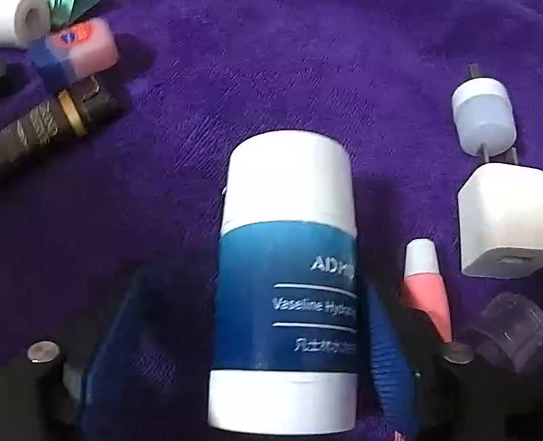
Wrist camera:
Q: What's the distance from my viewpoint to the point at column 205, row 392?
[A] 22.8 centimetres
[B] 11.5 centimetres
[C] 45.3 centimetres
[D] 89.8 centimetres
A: [B] 11.5 centimetres
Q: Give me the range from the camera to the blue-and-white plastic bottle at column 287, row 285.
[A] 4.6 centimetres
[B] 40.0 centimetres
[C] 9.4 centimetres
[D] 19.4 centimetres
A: [C] 9.4 centimetres
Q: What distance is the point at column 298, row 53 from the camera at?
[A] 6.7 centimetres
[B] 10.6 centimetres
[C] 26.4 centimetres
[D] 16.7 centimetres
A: [D] 16.7 centimetres
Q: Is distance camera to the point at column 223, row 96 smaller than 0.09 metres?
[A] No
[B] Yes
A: [A] No
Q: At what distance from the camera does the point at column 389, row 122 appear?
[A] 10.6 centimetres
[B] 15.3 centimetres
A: [B] 15.3 centimetres
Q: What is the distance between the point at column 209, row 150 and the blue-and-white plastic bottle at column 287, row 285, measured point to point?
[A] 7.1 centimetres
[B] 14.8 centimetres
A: [A] 7.1 centimetres
